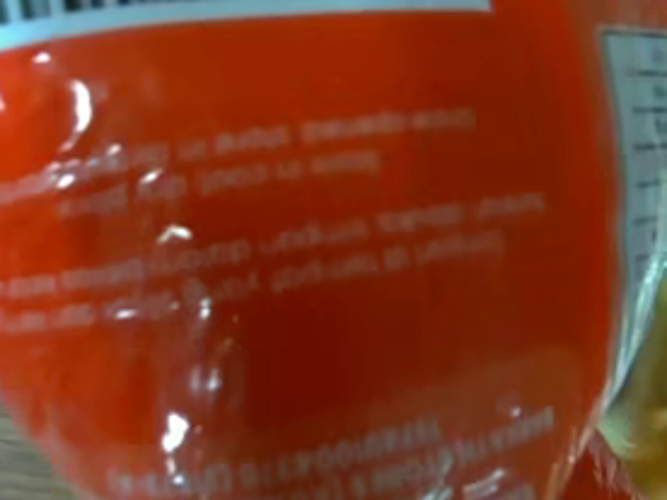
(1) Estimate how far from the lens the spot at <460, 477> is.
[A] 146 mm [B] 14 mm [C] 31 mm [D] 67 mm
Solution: D
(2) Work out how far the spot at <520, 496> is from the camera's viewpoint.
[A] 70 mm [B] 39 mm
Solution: A
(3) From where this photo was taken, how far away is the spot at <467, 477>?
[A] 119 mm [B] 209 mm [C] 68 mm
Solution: C
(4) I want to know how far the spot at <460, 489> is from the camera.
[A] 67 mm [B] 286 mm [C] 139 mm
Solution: A
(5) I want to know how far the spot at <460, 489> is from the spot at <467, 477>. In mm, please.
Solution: 1 mm.
